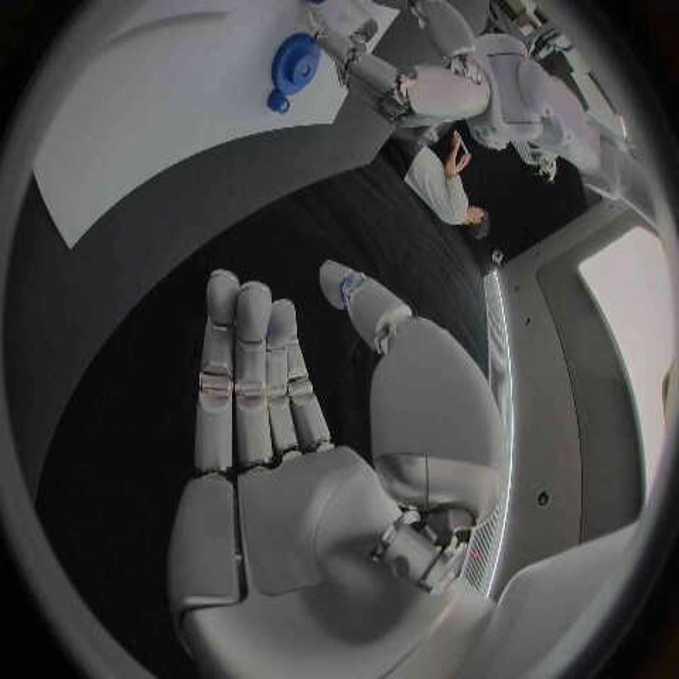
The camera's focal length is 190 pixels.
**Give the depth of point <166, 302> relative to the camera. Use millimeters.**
213 mm

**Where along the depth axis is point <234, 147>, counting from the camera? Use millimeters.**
166 mm

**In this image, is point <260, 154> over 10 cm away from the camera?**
yes

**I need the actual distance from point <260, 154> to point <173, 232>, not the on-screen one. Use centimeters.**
15.0 cm

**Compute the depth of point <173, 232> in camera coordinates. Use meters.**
0.176 m

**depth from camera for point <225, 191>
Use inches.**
8.4 in

